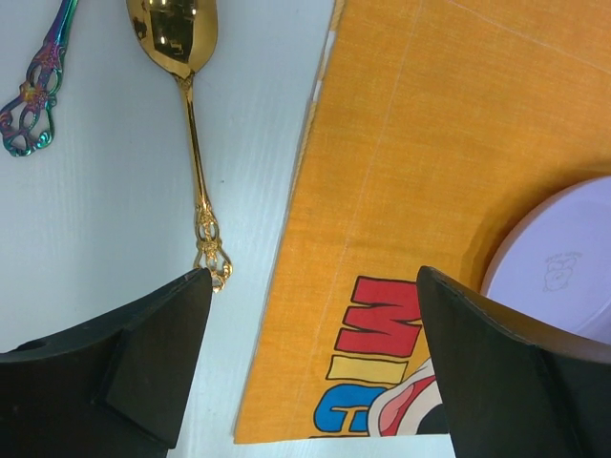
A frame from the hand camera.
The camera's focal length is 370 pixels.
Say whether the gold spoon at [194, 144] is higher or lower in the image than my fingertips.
In the image, the gold spoon at [194, 144] appears higher than the fingertips.
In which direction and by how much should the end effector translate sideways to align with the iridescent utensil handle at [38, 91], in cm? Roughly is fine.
From here, 14 cm to the left.
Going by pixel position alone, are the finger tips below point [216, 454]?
No.
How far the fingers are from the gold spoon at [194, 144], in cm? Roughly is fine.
Around 12 cm to the gold spoon at [194, 144].
